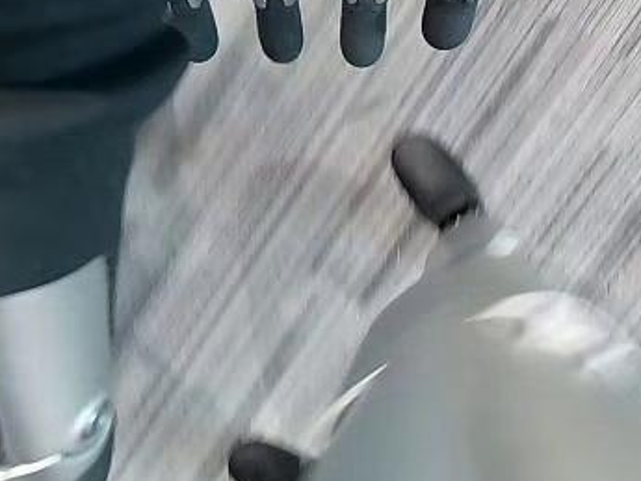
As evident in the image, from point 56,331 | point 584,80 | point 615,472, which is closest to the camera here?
point 56,331

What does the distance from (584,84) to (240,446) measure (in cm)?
57.9

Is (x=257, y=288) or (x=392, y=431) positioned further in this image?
(x=257, y=288)

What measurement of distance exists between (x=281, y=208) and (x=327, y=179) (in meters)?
0.068

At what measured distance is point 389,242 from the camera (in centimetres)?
69.3

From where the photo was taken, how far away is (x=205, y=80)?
719mm

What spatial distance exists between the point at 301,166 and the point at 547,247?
11.65 inches

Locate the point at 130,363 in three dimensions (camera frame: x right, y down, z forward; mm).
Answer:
(-247, 158, 777)

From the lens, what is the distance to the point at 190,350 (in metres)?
0.757

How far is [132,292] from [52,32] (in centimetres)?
75.7

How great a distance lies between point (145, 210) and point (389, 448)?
1.998ft

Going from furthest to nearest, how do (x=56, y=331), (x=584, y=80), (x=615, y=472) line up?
1. (x=584, y=80)
2. (x=615, y=472)
3. (x=56, y=331)

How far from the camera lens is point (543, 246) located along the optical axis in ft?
2.186

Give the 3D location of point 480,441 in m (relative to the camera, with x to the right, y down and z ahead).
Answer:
(0.055, 0.069, 0.211)

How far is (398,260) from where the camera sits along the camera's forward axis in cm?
69.3

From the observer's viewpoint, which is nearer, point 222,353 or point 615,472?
point 615,472

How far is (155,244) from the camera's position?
75.5 cm

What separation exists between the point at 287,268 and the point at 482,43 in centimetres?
34.8

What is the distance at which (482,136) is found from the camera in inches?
26.15

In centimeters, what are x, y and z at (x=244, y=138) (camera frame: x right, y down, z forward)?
(-9.5, -12.7, 71.6)

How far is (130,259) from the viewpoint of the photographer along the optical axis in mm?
764

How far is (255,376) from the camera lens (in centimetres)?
74.1

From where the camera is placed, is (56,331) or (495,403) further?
(495,403)
